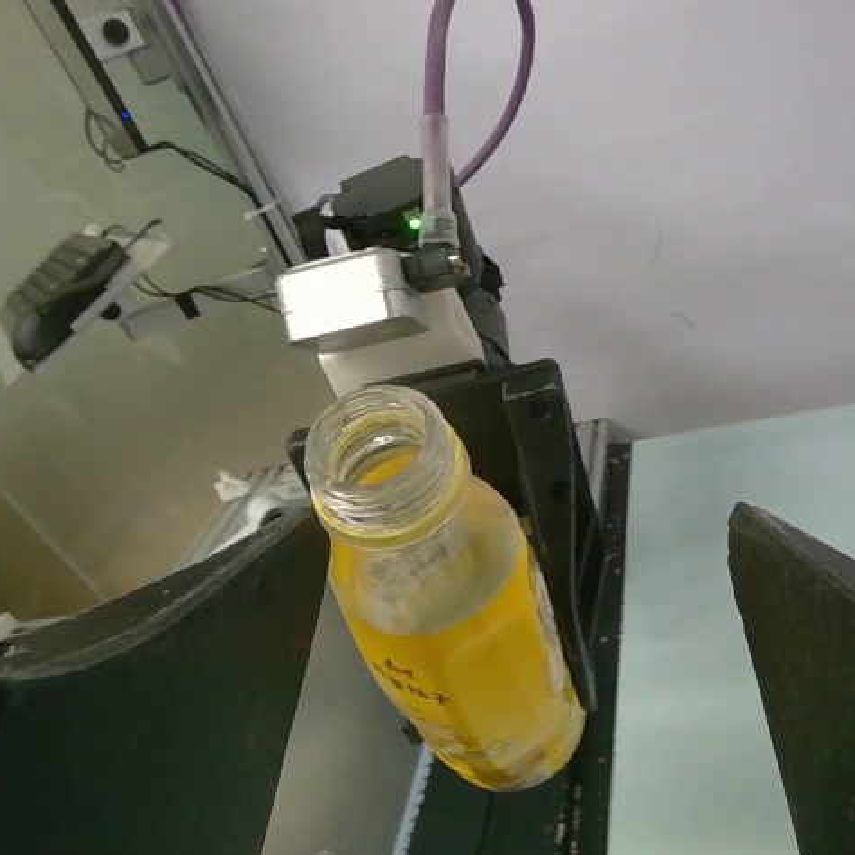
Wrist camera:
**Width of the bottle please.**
0.05 meters.

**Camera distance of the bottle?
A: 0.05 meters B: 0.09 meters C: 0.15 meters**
C

